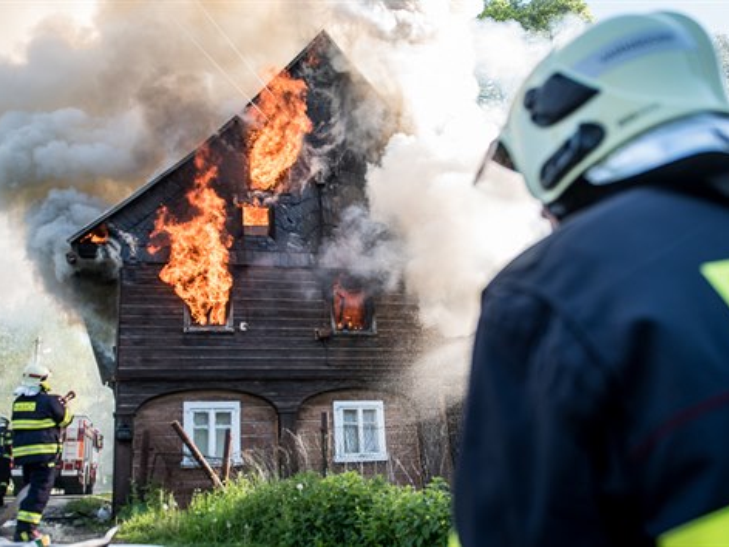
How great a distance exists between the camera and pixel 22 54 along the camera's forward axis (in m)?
20.1

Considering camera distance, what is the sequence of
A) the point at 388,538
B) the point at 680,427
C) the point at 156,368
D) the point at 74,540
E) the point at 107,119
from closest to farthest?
1. the point at 680,427
2. the point at 388,538
3. the point at 74,540
4. the point at 156,368
5. the point at 107,119

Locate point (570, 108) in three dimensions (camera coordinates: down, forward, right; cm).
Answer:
(-28, 125, 35)

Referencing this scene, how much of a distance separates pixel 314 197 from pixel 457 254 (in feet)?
13.2

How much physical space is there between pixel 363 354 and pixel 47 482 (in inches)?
373

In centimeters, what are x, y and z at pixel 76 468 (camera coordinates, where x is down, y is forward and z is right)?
(526, 1981, -775)

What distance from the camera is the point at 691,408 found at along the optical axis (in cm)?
90

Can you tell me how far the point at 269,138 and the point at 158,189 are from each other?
279 centimetres

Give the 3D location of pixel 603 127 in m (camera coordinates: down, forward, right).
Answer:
(-0.24, 1.20, 0.39)

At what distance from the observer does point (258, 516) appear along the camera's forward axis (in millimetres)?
9376

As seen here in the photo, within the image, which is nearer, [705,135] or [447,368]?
[705,135]

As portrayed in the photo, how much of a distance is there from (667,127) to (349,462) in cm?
1509

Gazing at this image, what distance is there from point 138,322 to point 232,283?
84.5 inches

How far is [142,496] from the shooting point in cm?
1425

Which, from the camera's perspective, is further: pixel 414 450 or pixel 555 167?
pixel 414 450

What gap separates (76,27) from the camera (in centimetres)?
2041

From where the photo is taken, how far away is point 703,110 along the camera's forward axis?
3.86 ft

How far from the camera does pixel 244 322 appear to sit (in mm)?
16001

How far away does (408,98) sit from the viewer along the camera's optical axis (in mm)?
16775

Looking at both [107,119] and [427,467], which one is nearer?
[427,467]

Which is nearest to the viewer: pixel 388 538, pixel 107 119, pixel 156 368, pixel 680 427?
pixel 680 427

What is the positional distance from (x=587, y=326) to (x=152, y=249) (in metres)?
15.6

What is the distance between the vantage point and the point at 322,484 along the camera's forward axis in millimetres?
8699
